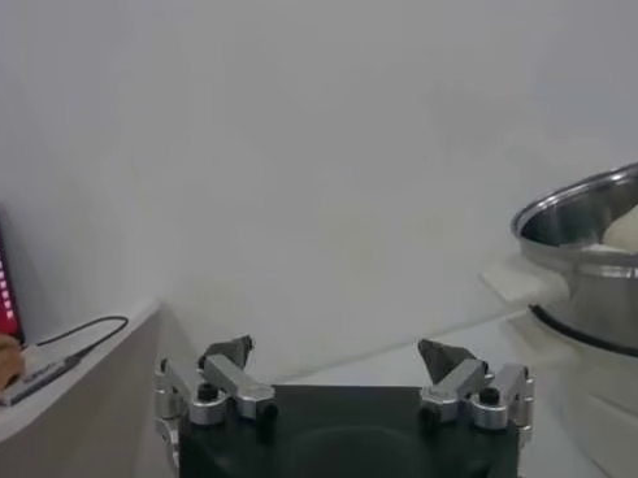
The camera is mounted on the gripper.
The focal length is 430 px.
Prompt: Which one is more distant from the lens: point (12,425) or point (300,205)? Tell me briefly.
Response: Point (300,205) is more distant.

Prompt: I need the actual distance from point (615,409) to point (12,425), not the on-screen one. Tell me briefly.
Response: About 51.7 cm.

Prompt: Less than 120 cm from the camera: is that where point (226,174) is? Answer yes or no.
Response: yes

Prompt: Say how far point (139,281) is from point (226,174). Tell me briefly.
Response: Roughly 23.6 cm in a straight line.

